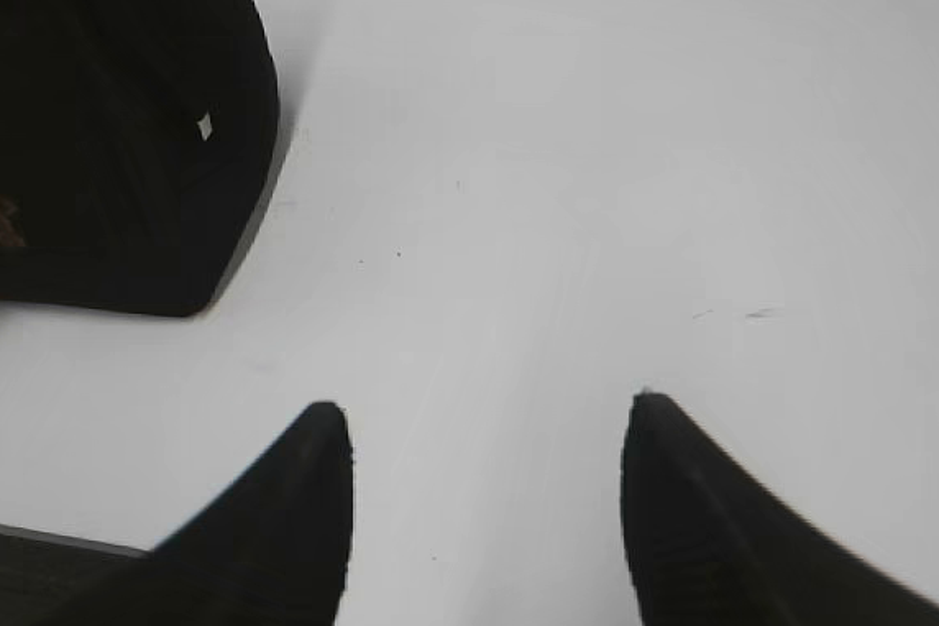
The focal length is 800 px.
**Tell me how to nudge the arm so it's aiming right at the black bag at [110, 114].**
left 136 millimetres; up 11 millimetres

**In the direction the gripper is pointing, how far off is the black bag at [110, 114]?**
203 millimetres

